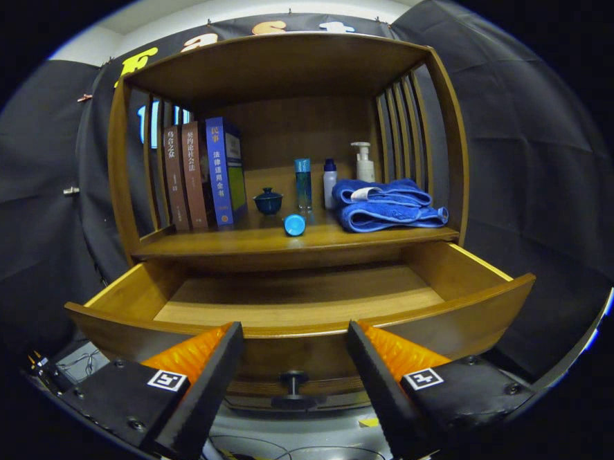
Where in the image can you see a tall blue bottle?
[302,183]

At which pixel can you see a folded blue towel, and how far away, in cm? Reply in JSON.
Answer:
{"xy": [387, 209], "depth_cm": 34.6}

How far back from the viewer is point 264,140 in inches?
22.87

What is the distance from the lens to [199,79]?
0.32 meters

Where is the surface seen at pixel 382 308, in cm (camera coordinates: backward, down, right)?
(-33.6, 14.5, 12.4)

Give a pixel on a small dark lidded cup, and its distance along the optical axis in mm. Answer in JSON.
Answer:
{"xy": [267, 200], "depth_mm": 525}

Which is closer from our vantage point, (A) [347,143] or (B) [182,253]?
(B) [182,253]

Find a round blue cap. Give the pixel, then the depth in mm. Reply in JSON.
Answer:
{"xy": [295, 225], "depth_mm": 365}

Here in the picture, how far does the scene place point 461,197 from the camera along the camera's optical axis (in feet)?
0.94

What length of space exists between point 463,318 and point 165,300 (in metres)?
0.47

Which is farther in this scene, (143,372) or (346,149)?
(346,149)

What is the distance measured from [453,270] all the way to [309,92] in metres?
0.58

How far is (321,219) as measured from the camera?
45.5 centimetres

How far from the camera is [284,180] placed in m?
0.62

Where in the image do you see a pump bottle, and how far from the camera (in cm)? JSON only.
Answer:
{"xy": [362, 162], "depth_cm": 52.5}

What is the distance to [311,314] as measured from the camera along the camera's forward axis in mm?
338

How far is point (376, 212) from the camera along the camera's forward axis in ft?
1.12

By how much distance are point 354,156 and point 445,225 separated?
0.36 metres

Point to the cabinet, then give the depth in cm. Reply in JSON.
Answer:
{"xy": [286, 67], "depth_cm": 34.1}

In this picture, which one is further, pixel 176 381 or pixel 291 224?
pixel 291 224

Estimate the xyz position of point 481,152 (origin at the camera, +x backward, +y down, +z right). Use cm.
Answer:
(-62.5, -34.4, 67.0)

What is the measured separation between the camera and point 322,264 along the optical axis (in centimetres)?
48.9

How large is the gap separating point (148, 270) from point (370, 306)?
38.8 cm
